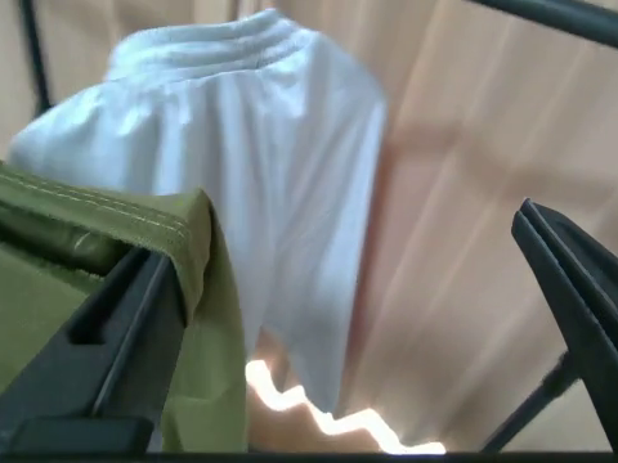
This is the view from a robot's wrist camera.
(1) How far does the camera sit from the spot at column 117, row 121?
Solution: About 0.347 metres.
(2) How far does the camera sit from the spot at column 420, row 278?
Solution: About 0.781 metres.
(3) How far does the camera sit from the spot at column 237, row 98?
Solution: About 0.402 metres.
(4) How far does the camera sit from the spot at column 267, row 32?
Solution: About 0.393 metres.
